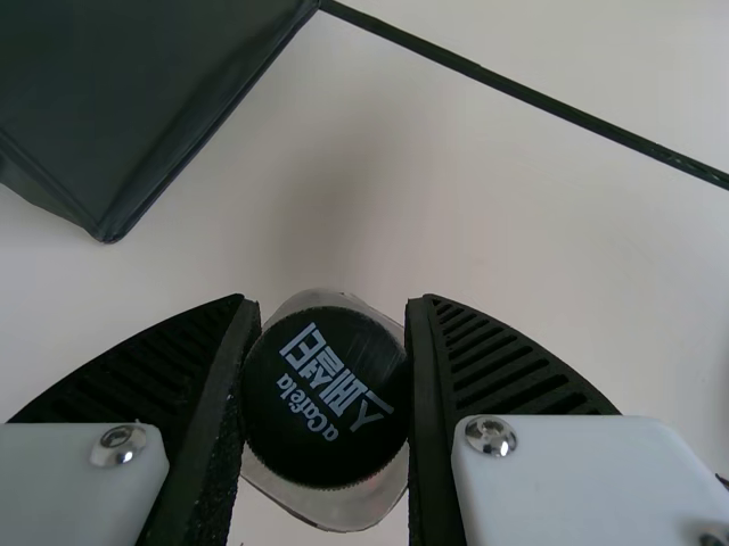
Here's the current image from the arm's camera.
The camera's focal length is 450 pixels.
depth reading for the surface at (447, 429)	7.6 cm
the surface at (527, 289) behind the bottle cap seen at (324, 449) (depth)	22.1 cm
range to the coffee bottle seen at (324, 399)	9.5 cm
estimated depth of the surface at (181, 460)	7.1 cm
